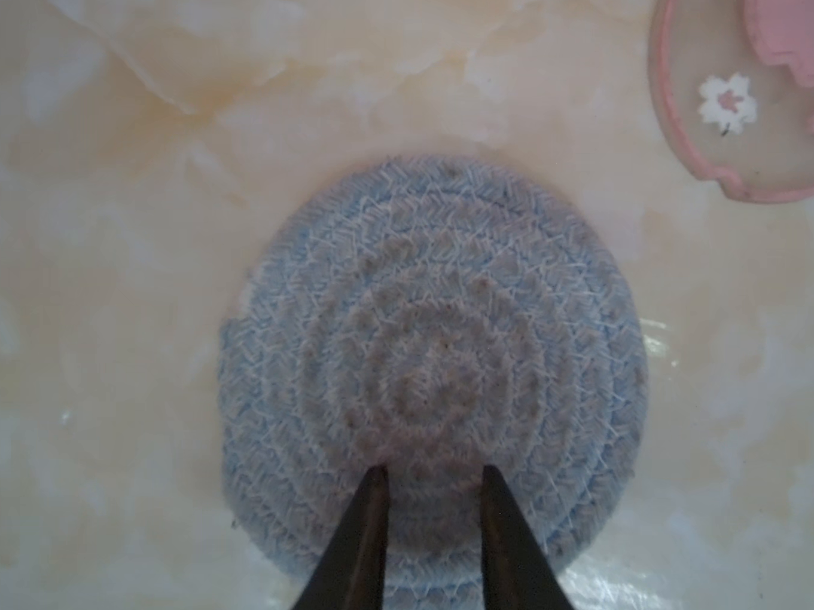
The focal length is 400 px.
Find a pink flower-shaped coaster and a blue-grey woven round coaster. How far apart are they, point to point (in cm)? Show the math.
Pink flower-shaped coaster: pixel (799, 90), depth ≈ 10.0 cm
Blue-grey woven round coaster: pixel (427, 302), depth ≈ 9.8 cm
Difference in the image plane ≈ 10.5 cm
Depth difference = 10.0 - 9.8 = 0.2 cm
Straight-line distance = sqrt(difference in the image plane^2 + depth difference^2) = sqrt(10.5^2 + 0.2^2) = 10.5 cm
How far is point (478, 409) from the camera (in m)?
0.099
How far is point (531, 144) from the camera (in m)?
0.101
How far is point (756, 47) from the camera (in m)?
0.100
